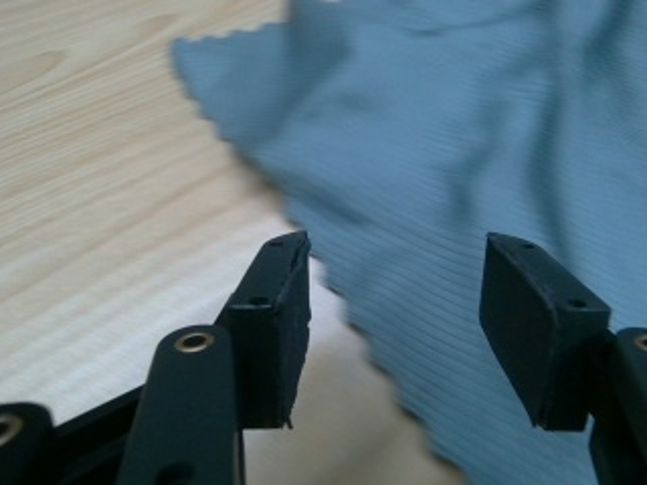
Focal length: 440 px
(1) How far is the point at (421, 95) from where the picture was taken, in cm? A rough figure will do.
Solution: Approx. 17 cm.
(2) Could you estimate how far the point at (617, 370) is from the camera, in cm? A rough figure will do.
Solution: Approx. 6 cm.
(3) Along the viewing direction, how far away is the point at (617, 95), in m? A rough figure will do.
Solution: Approx. 0.17 m.
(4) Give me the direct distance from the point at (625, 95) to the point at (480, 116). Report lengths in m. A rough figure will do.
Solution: Approx. 0.07 m.
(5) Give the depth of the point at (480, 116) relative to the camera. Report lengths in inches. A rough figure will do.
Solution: Approx. 7 in.
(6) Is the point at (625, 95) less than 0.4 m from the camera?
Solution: Yes.
